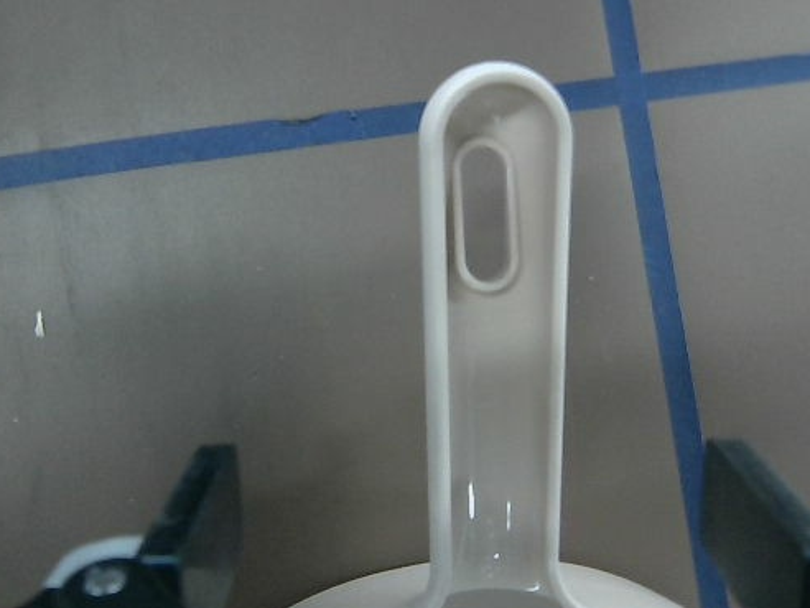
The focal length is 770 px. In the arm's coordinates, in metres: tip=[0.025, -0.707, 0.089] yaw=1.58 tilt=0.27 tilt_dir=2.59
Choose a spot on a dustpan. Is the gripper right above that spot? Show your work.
Dustpan: pixel (535, 592)
Spot straight below the gripper: (418, 386)
Error right in the image ≈ 0.036 m
Error up in the image ≈ -0.065 m
Image right, in the arm's axes = (cos(yaw), sin(yaw)) = (cos(1.58), sin(1.58)) = (-0.009, 1.000)
Image up, in the arm's axes = (-sin(yaw), cos(yaw)) = (-1.000, -0.009)
Move = error right × image right + error up × image up = 0.036 × (-0.009, 1.000) + (-0.065) × (-1.000, -0.009) = (0.065, 0.037) m
Goal = tip + move = (0.025, -0.707) + (0.065, 0.037) = (0.090, -0.670) m
Length of the move = √(0.065² + 0.037²) = 0.075 m
Lined up (within 0.02 m)? 0.075 ≥ 0.02, so no
